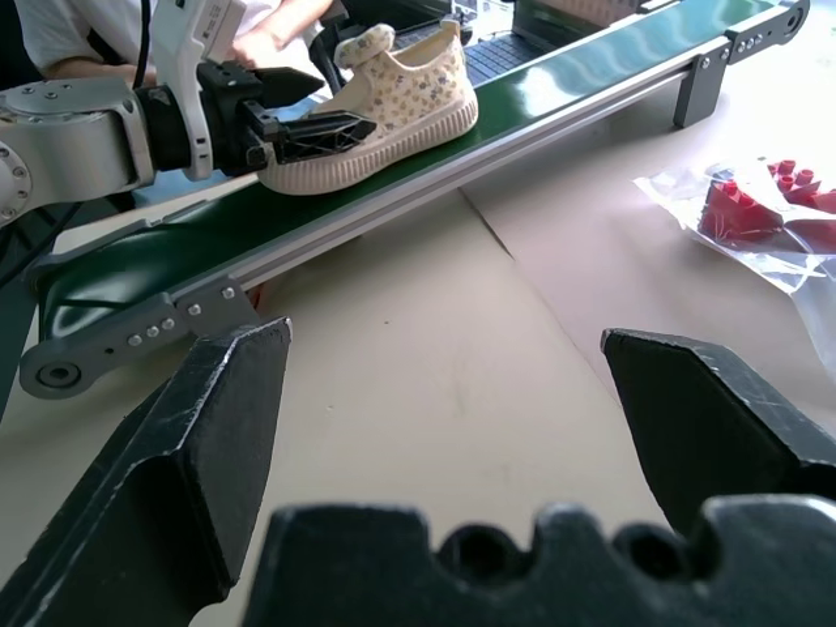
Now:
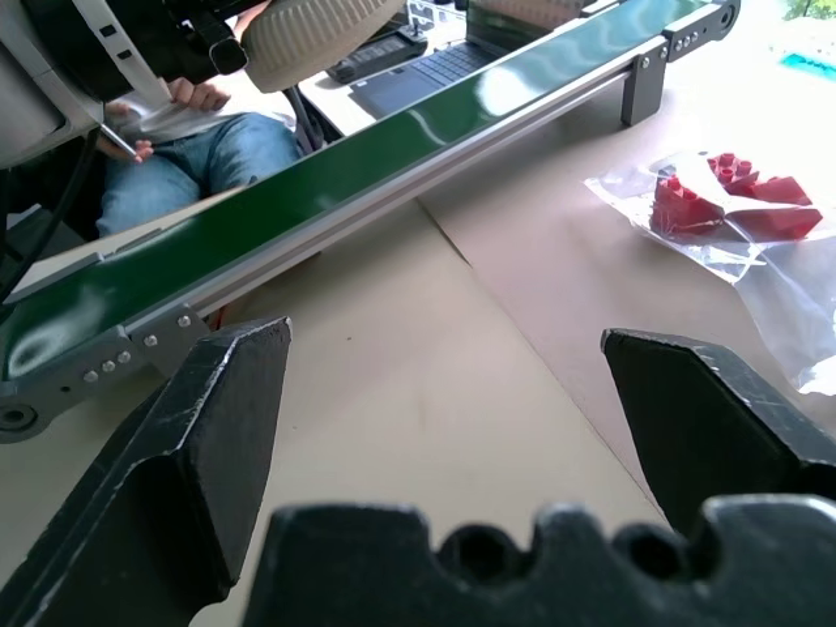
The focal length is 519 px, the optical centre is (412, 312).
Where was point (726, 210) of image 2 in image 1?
[785, 219]
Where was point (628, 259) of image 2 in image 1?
[677, 262]
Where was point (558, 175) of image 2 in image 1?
[606, 173]
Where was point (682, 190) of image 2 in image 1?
[738, 195]
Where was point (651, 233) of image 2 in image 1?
[703, 237]
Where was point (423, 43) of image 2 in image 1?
[468, 33]
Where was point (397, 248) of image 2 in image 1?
[439, 236]
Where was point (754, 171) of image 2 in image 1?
[815, 181]
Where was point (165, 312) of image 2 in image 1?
[210, 283]
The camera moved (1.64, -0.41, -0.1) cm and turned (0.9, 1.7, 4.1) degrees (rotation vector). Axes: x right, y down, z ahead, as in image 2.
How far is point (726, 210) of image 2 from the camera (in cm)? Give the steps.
In image 1: (785, 219)
Lens distortion: small
Corrected for the turn = (785, 219) rotated by (-0.9, -1.7, -4.1) degrees = (754, 204)
Disparity in x = 754 - 726 = 28 px
Pixels from centre = 754 - 412 = 342 px
Depth = (focal length * move right - pixels from centre * move ahead) / disparity = (519 * 1.64 - 342 * (-0.1)) / 28 = (851.16 - (-34.2)) / 28 = 885.36 / 28 = 31.6 cm
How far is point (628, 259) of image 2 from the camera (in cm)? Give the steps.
In image 1: (677, 262)
Lens distortion: small
Corrected for the turn = (677, 262) rotated by (-0.9, -1.7, -4.1) degrees = (654, 253)
Disparity in x = 654 - 628 = 26 px
Pixels from centre = 654 - 412 = 242 px
Depth = (focal length * move right - pixels from centre * move ahead) / disparity = (519 * 1.64 - 242 * (-0.1)) / 26 = (851.16 - (-24.2)) / 26 = 875.36 / 26 = 33.7 cm
